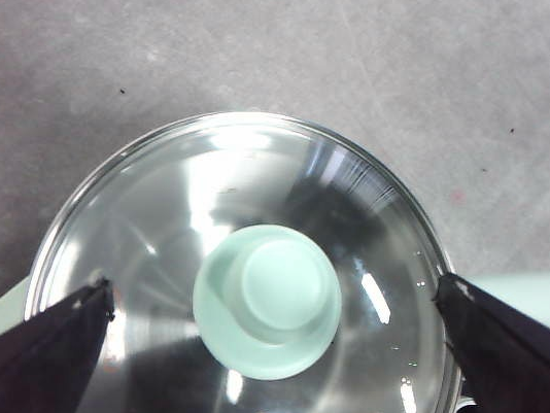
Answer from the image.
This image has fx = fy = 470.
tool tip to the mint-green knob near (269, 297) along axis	0.7 centimetres
